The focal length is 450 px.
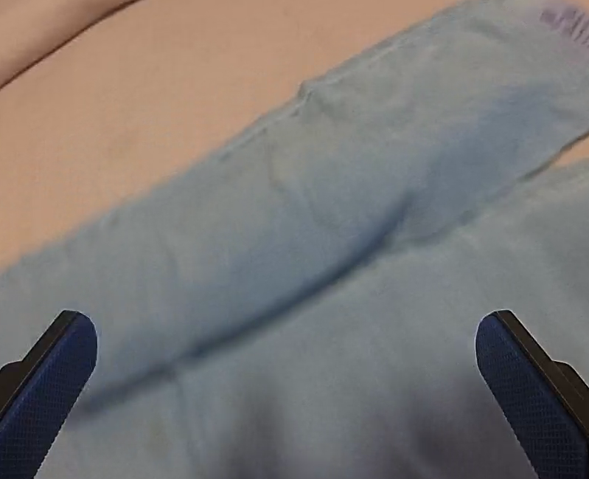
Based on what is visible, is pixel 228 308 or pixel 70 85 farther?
pixel 70 85

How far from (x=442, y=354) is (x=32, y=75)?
62.1cm

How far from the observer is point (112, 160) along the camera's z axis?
0.357 metres

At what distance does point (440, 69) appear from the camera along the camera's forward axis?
0.937 ft

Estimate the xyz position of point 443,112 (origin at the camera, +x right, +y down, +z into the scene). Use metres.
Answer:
(0.092, -0.076, 0.261)

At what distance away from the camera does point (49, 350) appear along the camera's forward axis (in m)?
0.090

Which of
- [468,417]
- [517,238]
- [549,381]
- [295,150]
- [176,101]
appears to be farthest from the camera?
[176,101]

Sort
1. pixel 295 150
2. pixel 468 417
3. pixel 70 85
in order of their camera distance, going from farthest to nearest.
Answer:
pixel 70 85 → pixel 295 150 → pixel 468 417

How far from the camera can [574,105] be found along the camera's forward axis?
231 mm

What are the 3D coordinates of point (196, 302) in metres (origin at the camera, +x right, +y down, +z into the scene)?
(-0.053, 0.035, 0.243)

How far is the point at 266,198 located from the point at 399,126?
90 millimetres

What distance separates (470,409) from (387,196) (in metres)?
0.115

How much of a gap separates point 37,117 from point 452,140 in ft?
1.480

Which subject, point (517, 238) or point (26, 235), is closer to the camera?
point (517, 238)

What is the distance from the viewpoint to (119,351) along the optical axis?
0.242m

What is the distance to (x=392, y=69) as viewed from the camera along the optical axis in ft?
0.980

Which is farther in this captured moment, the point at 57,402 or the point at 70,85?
the point at 70,85

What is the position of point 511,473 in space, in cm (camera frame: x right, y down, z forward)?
(9.0, 10.2, 16.0)

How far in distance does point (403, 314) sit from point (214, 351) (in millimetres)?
99

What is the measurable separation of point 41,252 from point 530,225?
0.341m

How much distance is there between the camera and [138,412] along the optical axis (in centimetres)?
22.9

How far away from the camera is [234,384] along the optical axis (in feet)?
0.730

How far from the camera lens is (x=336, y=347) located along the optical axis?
0.217 meters
